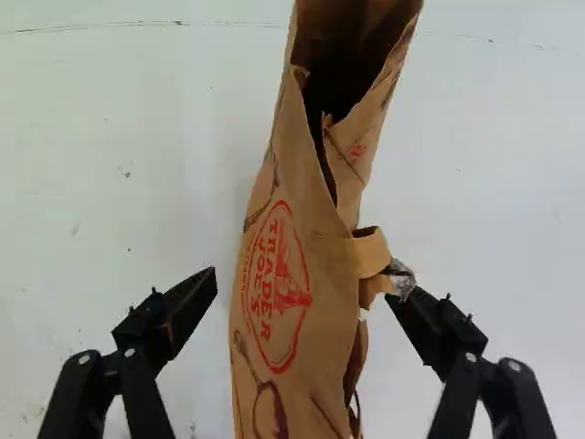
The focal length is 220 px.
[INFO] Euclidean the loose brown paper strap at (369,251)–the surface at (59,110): 59.9 cm
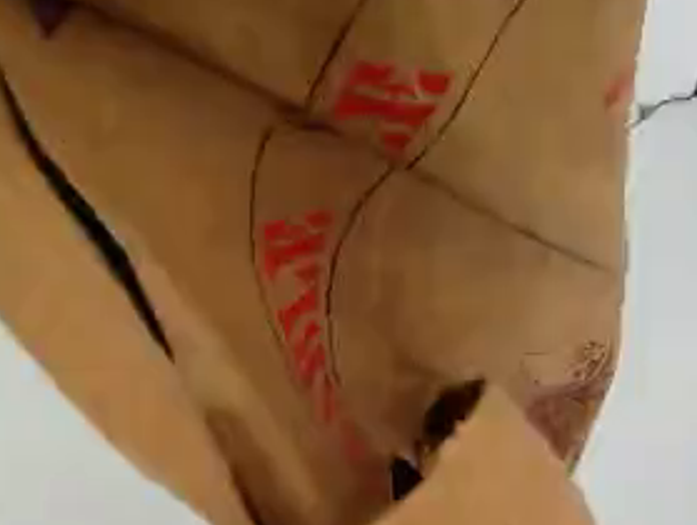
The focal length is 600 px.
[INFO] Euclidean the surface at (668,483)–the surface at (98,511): 92.6 cm
